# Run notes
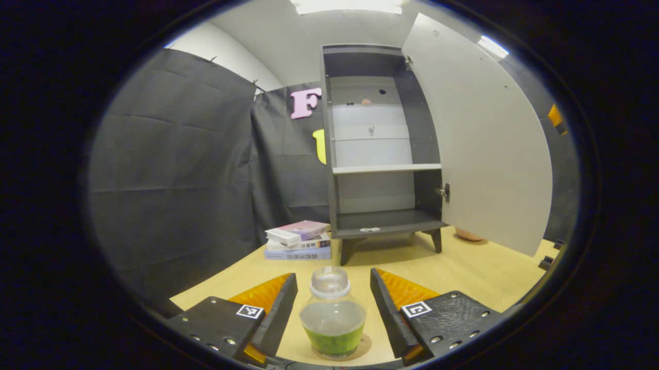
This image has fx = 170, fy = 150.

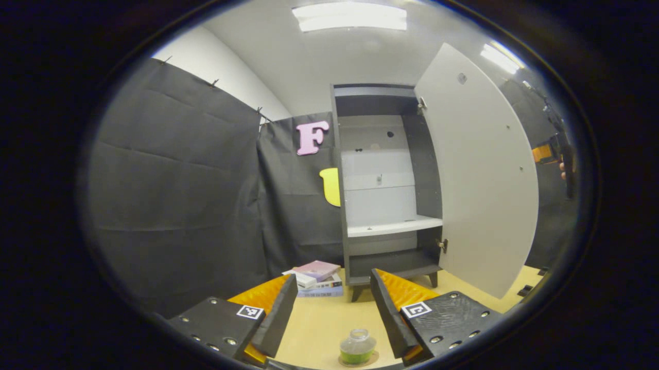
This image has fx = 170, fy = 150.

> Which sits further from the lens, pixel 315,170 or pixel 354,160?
Pixel 315,170
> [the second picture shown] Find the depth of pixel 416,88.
519 mm
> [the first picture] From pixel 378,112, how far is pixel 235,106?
1078 mm
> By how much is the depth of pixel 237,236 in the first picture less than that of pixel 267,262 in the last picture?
160 mm
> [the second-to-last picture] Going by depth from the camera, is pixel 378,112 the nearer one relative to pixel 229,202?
Yes
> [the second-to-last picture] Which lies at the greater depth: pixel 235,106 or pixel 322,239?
Pixel 235,106
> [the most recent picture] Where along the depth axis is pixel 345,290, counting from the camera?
599 mm
